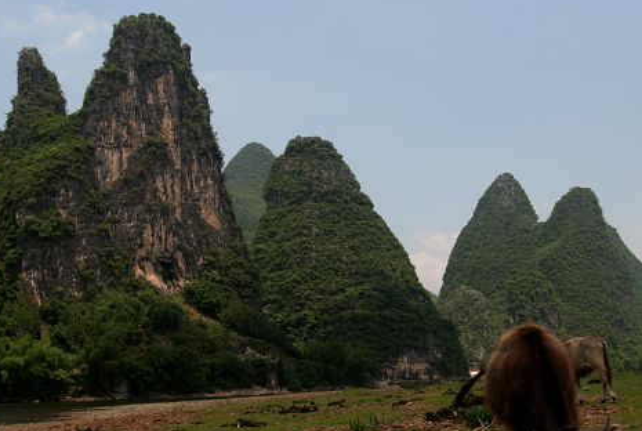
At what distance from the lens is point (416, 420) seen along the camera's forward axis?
1631 centimetres

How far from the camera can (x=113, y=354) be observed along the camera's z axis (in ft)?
241

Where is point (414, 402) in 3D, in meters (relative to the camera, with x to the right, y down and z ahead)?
(3.16, 6.31, 22.82)

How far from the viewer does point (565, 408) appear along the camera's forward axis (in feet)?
24.9

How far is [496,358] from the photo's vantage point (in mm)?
8797

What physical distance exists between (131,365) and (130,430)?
5569cm

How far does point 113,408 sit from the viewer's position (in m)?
48.1

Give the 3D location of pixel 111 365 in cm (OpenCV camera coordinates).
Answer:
(-2213, 1582, 7165)

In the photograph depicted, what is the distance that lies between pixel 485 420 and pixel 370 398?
1436 centimetres

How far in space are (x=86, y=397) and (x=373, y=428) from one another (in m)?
61.0

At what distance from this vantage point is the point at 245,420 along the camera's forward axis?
19.7 m

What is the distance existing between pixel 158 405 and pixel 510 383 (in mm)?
46815

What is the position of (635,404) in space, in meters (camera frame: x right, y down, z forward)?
(7.73, 4.63, 16.63)

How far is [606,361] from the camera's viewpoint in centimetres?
1585

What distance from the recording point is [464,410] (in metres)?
15.7

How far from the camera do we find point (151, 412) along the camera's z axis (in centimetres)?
3719

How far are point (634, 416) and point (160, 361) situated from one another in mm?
69243
